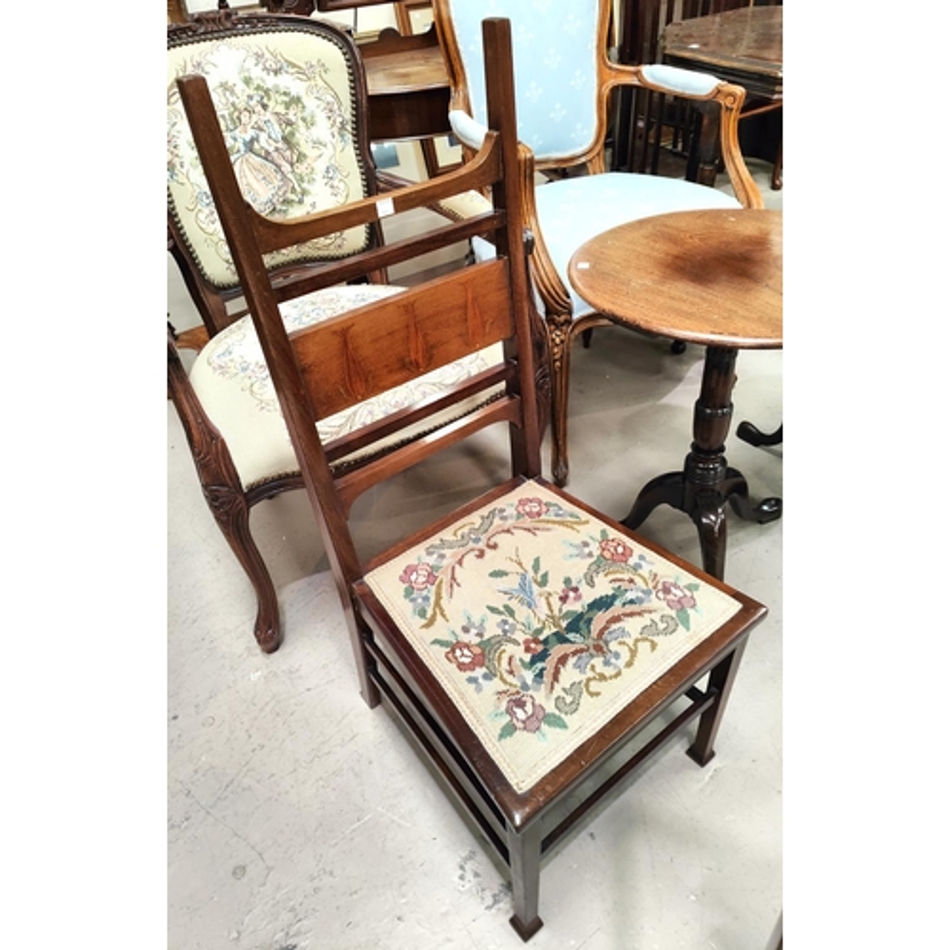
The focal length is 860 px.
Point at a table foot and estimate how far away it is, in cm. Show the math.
Position in the image: (703, 510)
Endpoints: (633, 502), (779, 517)
Apparent span = √((779 − 633)² + (517 − 502)²) = 147 px
Actual span ≈ 35.1 cm
Distance from the camera = focal length × actual span ÷ apparent span = 860 × 35.1 ÷ 147 = 205.3 cm
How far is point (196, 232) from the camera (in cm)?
202.9
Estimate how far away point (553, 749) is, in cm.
129.9
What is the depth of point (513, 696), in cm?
135.5
